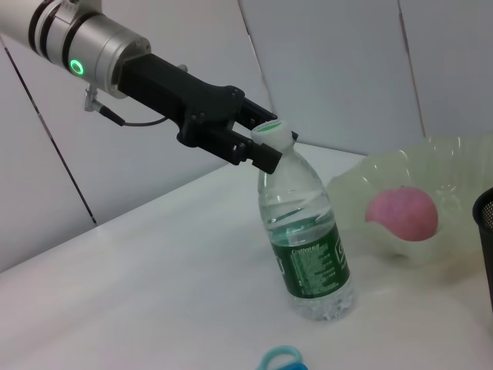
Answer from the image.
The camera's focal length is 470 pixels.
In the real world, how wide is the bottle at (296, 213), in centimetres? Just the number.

5.7

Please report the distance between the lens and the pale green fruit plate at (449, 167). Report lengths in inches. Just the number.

21.4

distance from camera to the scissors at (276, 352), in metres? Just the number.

0.397

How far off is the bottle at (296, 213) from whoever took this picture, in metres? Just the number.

0.376

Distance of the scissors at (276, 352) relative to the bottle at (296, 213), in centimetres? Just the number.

12.1

